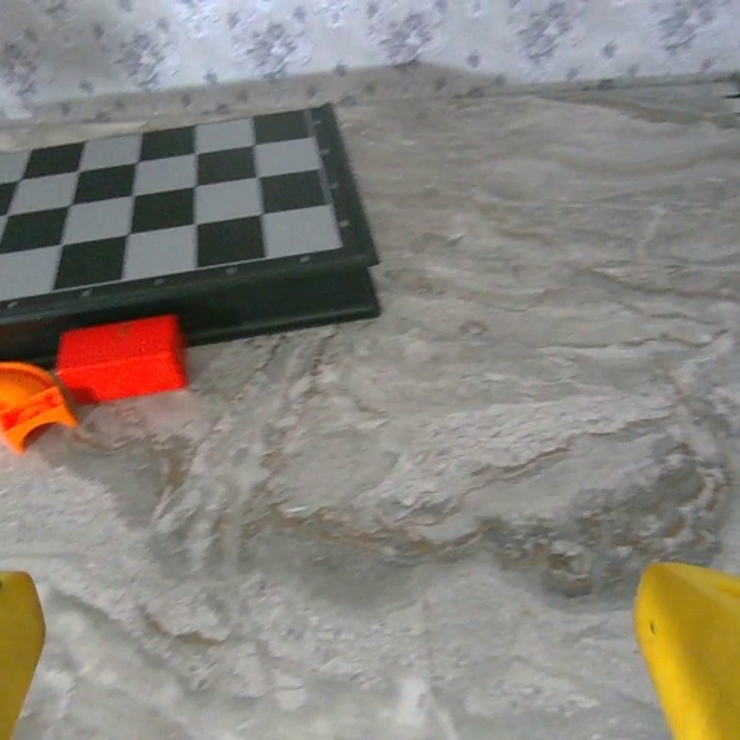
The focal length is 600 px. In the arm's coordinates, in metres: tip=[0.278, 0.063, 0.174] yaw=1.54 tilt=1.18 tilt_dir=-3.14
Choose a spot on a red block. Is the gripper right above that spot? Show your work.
Red block: pixel (122, 355)
Where the gripper would land: below the image
Offset right in the image ≈ -0.117 m
Offset up in the image ≈ 0.176 m
Image right, in the arm's axes = (cos(yaw), sin(yaw)) = (cos(1.54), sin(1.54)) = (0.031, 1.000)
Image up, in the arm's axes = (-sin(yaw), cos(yaw)) = (-1.000, 0.031)
Move = offset right · image right + offset up · image up = -0.117 · (0.031, 1.000) + 0.176 · (-1.000, 0.031) = (-0.180, -0.112) m
New position = tip + move = (0.278, 0.063) + (-0.180, -0.112) = (0.098, -0.049) m
Length of the move = √((-0.180)² + (-0.112)²) = 0.212 m
Lined up (within 0.02 m)? 0.212 ≥ 0.02, so no
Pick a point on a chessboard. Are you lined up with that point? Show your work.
Chessboard: pixel (84, 208)
Where the gripper would land: below the image
Offset right in the image ≈ -0.162 m
Offset up in the image ≈ 0.291 m
Image right, in the arm's axes = (cos(yaw), sin(yaw)) = (cos(1.54), sin(1.54)) = (0.031, 1.000)
Image up, in the arm's axes = (-sin(yaw), cos(yaw)) = (-1.000, 0.031)
Move = offset right · image right + offset up · image up = -0.162 · (0.031, 1.000) + 0.291 · (-1.000, 0.031) = (-0.296, -0.153) m
New position = tip + move = (0.278, 0.063) + (-0.296, -0.153) = (-0.018, -0.090) m
Length of the move = √((-0.296)² + (-0.153)²) = 0.333 m
Lined up (within 0.02 m)? 0.333 ≥ 0.02, so no
